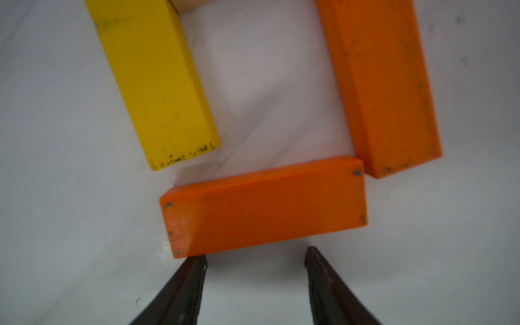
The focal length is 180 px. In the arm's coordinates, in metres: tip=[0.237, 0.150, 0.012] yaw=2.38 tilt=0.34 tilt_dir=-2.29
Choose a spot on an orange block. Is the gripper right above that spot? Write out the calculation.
Orange block: pixel (300, 200)
Spot straight below the gripper: (255, 252)
Gap right in the image ≈ 0.021 m
Gap up in the image ≈ 0.033 m
Image right, in the arm's axes = (cos(yaw), sin(yaw)) = (cos(2.38), sin(2.38)) = (-0.724, 0.690)
Image up, in the arm's axes = (-sin(yaw), cos(yaw)) = (-0.690, -0.724)
Move = gap right × image right + gap up × image up = 0.021 × (-0.724, 0.690) + 0.033 × (-0.690, -0.724) = (-0.038, -0.009) m
Goal = tip + move = (0.237, 0.150) + (-0.038, -0.009) = (0.199, 0.141) m
Distance to move = √((-0.038)² + (-0.009)²) = 0.039 m
Lined up (within 0.02 m)? 0.039 ≥ 0.02, so no
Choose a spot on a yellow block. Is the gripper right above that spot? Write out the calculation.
Yellow block: pixel (139, 29)
Spot straight below the gripper: (255, 252)
Gap right in the image ≈ -0.046 m
Gap up in the image ≈ 0.099 m
Image right, in the arm's axes = (cos(yaw), sin(yaw)) = (cos(2.38), sin(2.38)) = (-0.724, 0.690)
Image up, in the arm's axes = (-sin(yaw), cos(yaw)) = (-0.690, -0.724)
Move = gap right × image right + gap up × image up = -0.046 × (-0.724, 0.690) + 0.099 × (-0.690, -0.724) = (-0.035, -0.103) m
Goal = tip + move = (0.237, 0.150) + (-0.035, -0.103) = (0.202, 0.047) m
Distance to move = √((-0.035)² + (-0.103)²) = 0.109 m
Lined up (within 0.02 m)? 0.109 ≥ 0.02, so no
